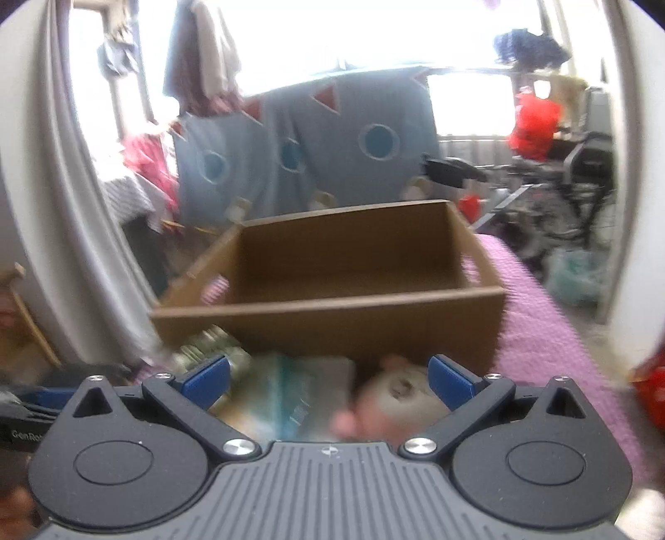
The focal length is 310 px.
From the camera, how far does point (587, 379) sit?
9.43 inches

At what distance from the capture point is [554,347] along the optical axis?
293 millimetres

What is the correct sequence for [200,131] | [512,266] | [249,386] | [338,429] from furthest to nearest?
[200,131] > [512,266] > [249,386] > [338,429]

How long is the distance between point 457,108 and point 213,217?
1648 mm

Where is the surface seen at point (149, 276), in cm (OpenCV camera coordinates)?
(-92.7, -4.3, 137.8)

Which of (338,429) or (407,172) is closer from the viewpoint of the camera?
(338,429)

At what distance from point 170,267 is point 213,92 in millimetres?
1182

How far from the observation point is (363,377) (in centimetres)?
28.0

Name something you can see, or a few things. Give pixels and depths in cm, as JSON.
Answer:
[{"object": "scrunchie", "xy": [208, 345], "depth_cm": 25.4}, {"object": "wheelchair", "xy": [582, 166], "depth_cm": 78.6}, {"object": "box", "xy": [333, 320], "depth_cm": 25.7}]

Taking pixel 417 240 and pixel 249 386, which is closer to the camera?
pixel 249 386

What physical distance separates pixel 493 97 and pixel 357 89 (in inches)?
30.68

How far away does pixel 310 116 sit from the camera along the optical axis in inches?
60.63

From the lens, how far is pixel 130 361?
1031 mm

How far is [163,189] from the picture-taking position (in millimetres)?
1789

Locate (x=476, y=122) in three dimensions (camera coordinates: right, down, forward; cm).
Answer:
(82.1, -92.1, 144.9)

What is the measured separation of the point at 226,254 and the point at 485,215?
948 millimetres

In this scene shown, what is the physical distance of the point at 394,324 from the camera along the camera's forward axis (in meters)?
0.250

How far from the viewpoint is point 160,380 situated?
78mm
